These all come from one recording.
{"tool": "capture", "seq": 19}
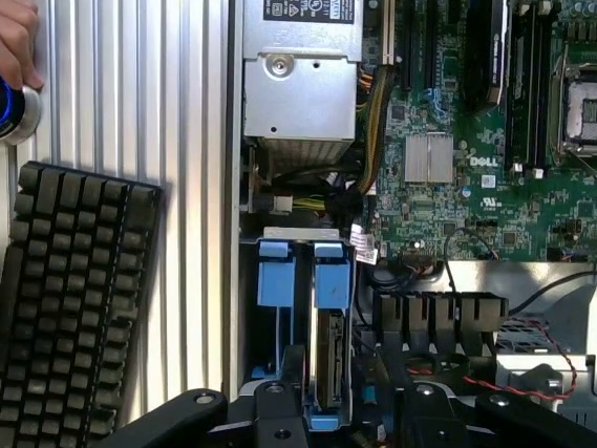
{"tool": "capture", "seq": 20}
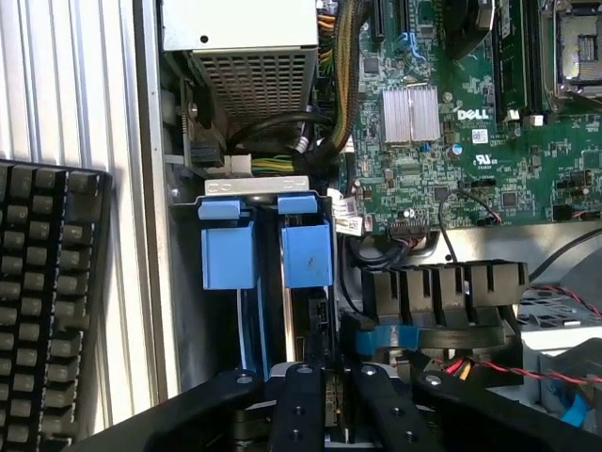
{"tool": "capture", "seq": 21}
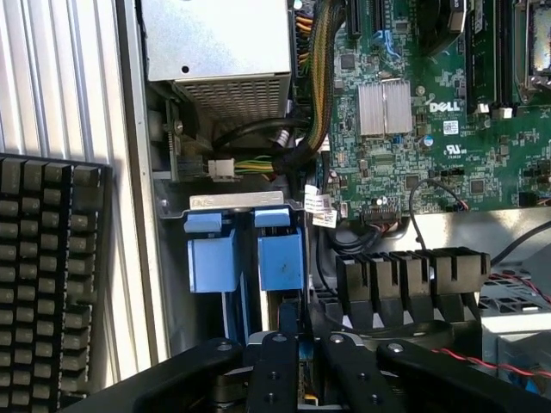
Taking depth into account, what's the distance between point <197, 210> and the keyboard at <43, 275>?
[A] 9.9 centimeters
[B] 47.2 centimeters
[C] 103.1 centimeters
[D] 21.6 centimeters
D

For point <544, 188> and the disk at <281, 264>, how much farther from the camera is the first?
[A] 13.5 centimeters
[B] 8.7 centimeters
A

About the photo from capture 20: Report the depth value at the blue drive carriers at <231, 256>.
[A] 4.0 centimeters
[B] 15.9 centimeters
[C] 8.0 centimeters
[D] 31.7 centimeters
B

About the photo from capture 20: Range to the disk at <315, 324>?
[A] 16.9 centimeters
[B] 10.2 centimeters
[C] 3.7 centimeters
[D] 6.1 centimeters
A

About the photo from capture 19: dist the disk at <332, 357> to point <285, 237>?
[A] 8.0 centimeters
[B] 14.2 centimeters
A

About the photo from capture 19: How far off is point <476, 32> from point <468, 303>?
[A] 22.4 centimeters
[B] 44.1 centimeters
A

